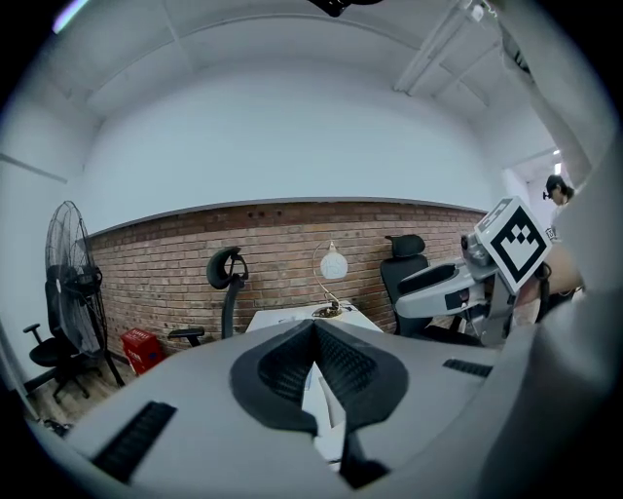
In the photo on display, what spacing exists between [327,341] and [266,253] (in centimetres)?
89.4

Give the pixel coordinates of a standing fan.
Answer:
[69,273]

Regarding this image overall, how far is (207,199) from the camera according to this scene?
732 mm

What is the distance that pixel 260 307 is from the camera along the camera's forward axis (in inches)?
35.38

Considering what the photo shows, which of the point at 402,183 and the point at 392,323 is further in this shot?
the point at 392,323

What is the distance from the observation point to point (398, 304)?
0.145m

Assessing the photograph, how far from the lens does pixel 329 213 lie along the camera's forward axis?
99.3cm

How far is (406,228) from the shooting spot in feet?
3.626

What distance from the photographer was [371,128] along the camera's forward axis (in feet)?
2.981

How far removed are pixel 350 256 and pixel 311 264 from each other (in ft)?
0.940

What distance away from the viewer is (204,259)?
2.774 ft

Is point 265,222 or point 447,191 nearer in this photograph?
point 265,222

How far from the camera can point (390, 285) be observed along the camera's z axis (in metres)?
0.811

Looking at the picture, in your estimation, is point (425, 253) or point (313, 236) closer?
point (313, 236)

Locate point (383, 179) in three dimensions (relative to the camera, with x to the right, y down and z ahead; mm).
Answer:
(468, -480, 919)

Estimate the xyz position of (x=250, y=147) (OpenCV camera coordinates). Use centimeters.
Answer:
(-40.8, -63.1, 76.8)

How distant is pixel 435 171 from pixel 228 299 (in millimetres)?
1744

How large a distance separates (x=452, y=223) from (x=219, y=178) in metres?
2.098
